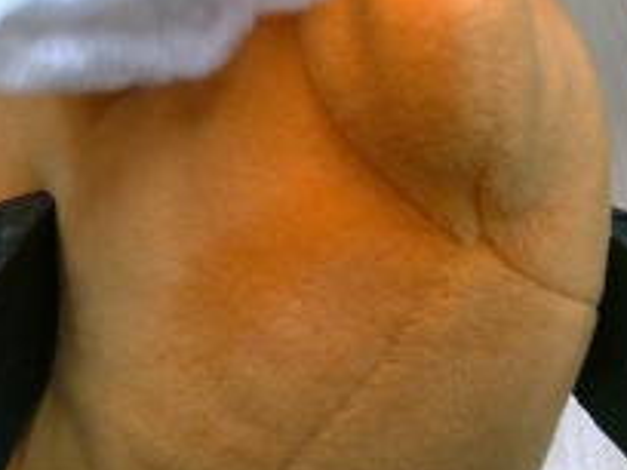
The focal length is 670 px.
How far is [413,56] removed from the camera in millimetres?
61

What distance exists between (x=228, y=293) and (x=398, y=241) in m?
0.018

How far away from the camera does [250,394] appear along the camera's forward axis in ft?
0.232

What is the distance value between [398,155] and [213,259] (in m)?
0.022

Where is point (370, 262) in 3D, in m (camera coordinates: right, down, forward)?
(0.006, 0.003, 0.069)

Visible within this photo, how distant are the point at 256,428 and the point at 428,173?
0.032 metres

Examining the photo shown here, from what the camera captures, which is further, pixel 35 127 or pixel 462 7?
pixel 35 127

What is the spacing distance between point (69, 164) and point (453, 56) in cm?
4.8

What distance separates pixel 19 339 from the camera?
73mm

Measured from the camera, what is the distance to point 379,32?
6.3cm

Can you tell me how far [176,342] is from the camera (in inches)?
2.86

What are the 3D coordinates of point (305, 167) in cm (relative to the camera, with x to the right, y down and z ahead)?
(-0.1, -0.7, 6.9)

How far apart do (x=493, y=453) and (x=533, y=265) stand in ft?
0.066

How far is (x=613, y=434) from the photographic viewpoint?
0.086m

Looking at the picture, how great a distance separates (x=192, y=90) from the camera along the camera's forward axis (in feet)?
0.279

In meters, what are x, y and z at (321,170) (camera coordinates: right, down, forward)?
(0.001, -0.007, 0.069)

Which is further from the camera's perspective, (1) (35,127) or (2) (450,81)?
(1) (35,127)

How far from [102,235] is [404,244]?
0.035 m

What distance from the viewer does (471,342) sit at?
0.229 feet

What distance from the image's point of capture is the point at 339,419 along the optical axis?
0.070 m
